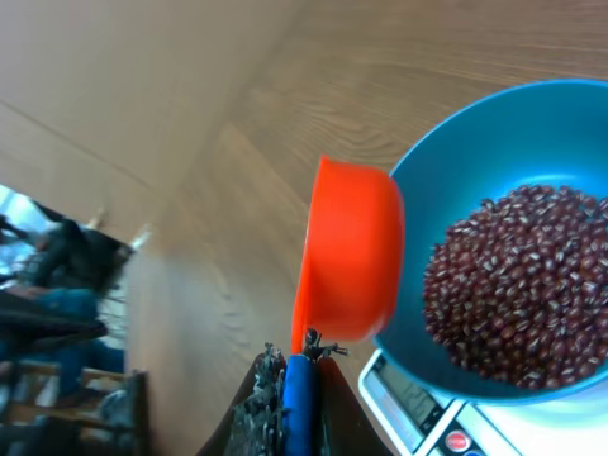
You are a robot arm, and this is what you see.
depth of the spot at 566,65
Somewhere near 13 in.
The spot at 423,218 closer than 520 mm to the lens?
yes
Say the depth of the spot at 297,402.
That's 3 in.
